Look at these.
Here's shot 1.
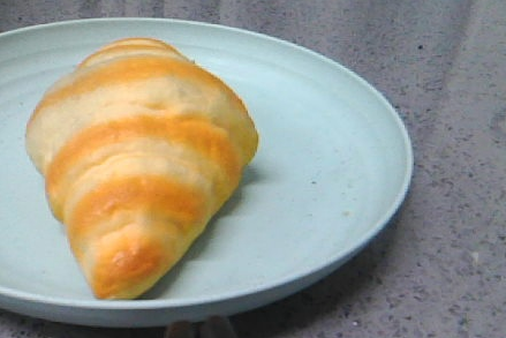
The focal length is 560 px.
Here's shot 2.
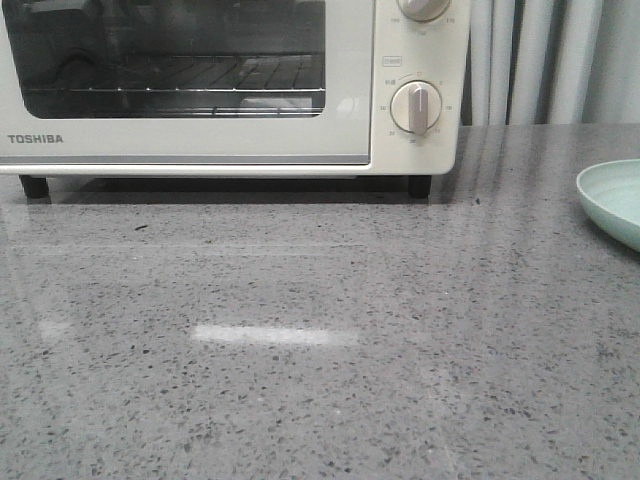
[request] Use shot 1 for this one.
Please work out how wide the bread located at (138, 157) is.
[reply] 7.5 cm
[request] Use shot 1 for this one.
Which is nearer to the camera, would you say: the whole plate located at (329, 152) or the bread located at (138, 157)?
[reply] the bread
